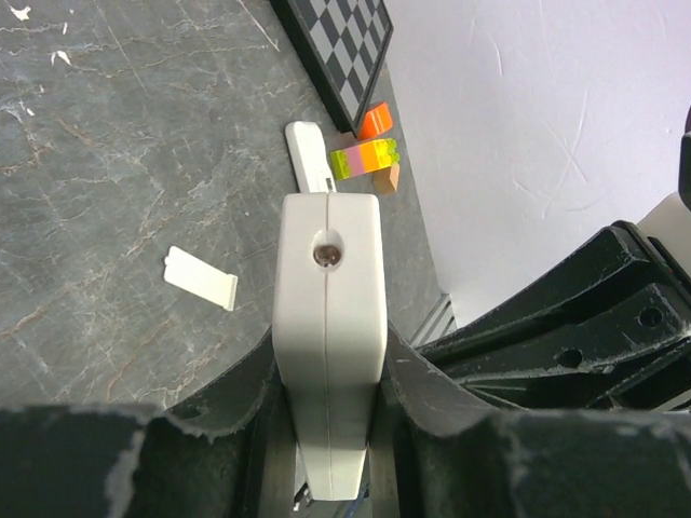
200 mm — is point 73,230 closer than that to the camera? Answer: no
How far do you reckon the chessboard at 338,43 is from point 591,142? Answer: 417 mm
Could you tell me how far apart point 569,195 and point 118,270 really are? Answer: 675 mm
Say which is more distant from the camera: the chessboard at 338,43 or point 118,270. Answer: the chessboard at 338,43
Now determine: point 84,492 or point 569,195, which is farther from the camera? Answer: point 569,195
Estimate the distance from the camera to point 591,142. Answer: 699 mm
distance from camera to point 642,316? Answer: 177 mm
Depth of point 91,337 from the viewer? Answer: 238 mm
